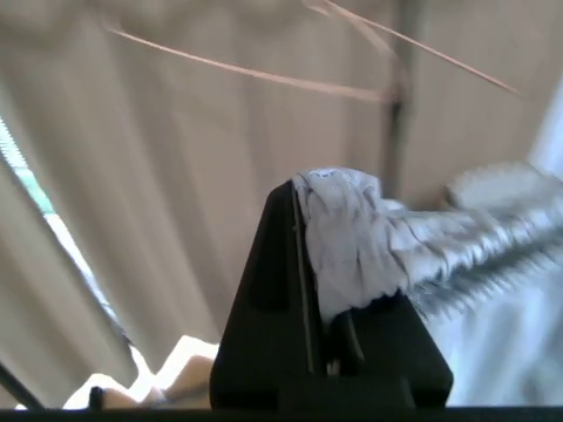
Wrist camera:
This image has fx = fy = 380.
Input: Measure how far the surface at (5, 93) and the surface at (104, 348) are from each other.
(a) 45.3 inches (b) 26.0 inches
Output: b
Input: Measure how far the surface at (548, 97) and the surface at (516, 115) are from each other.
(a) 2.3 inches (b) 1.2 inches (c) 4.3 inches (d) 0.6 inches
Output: c
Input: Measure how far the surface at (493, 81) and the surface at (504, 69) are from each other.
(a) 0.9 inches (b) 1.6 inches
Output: b
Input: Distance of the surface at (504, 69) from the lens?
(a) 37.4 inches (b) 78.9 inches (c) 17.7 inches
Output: a
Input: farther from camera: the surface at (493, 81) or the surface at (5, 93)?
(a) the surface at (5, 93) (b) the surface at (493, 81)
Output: b
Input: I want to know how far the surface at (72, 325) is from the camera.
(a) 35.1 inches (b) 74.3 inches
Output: a
